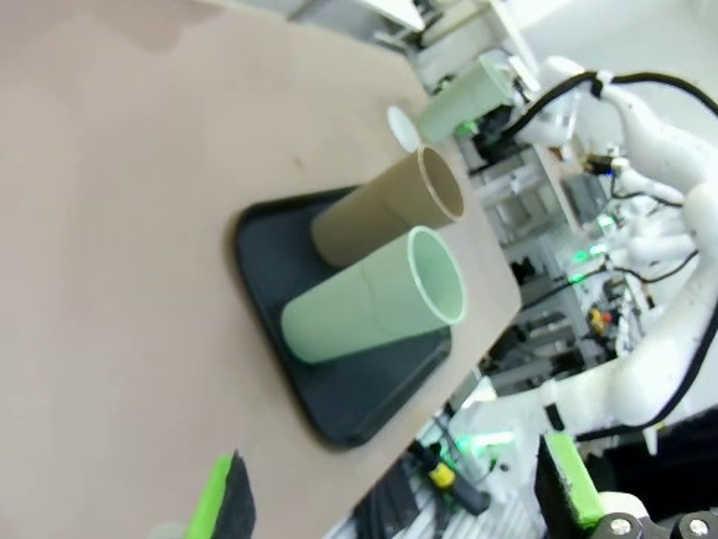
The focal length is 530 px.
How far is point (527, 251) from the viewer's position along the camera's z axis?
2419mm

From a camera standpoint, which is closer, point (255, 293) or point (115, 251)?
point (115, 251)

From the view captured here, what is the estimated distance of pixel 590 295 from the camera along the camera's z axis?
220.7cm

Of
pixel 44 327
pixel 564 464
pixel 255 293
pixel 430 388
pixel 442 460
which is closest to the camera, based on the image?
pixel 564 464

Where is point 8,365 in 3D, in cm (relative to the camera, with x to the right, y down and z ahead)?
(-22.5, 6.3, 28.9)

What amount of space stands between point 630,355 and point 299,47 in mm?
755

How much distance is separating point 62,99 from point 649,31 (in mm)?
4895

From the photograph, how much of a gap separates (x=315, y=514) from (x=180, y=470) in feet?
0.474

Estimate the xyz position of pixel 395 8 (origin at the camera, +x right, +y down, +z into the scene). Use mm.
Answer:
(90, -646, 1220)

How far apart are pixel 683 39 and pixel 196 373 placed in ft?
16.098

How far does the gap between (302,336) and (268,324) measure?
0.033 metres

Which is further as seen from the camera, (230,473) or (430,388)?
(430,388)

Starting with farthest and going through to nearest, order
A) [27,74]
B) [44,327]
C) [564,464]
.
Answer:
[27,74] > [44,327] > [564,464]

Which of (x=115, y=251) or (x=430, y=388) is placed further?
(x=430, y=388)

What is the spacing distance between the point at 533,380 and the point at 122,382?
245.2 centimetres

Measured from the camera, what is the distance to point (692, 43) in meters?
3.709

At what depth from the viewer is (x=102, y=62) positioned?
438 mm

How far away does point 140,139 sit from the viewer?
448mm

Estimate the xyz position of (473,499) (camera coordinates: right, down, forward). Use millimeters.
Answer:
(198, 400, 859)

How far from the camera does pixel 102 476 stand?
314 millimetres

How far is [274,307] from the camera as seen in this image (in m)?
0.509

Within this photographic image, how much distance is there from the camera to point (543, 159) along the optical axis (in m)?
2.063

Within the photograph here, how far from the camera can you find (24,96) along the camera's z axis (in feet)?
1.178
